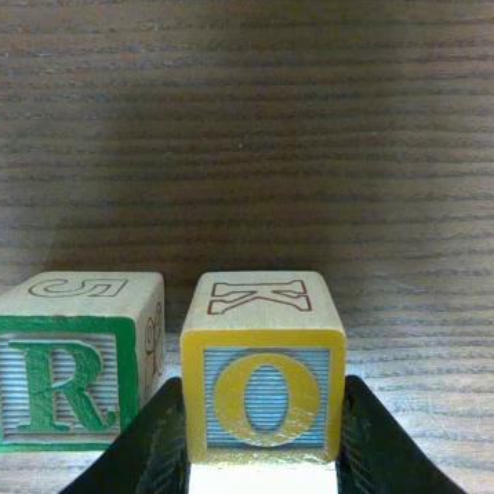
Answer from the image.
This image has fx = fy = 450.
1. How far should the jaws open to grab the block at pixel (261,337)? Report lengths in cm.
Somewhere near 2.8 cm.
